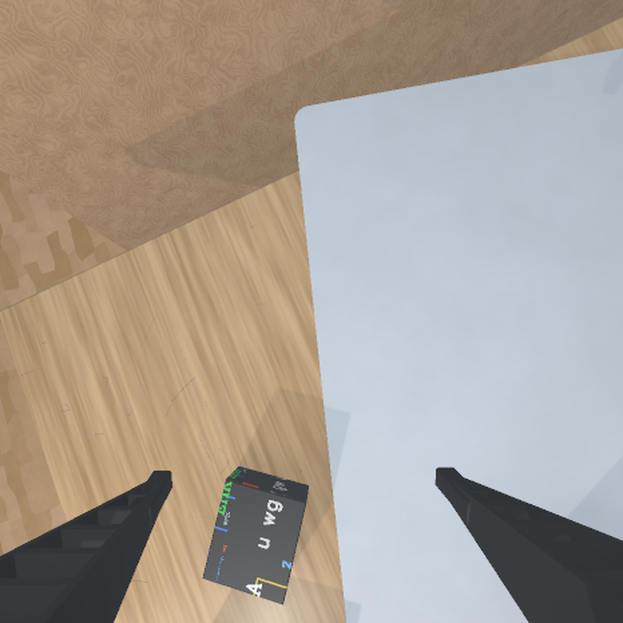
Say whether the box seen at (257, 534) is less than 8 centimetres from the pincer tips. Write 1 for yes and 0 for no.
0
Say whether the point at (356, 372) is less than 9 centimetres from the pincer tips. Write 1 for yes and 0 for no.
0
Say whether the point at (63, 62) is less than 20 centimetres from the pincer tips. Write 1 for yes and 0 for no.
0
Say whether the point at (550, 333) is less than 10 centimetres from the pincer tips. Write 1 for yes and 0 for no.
0
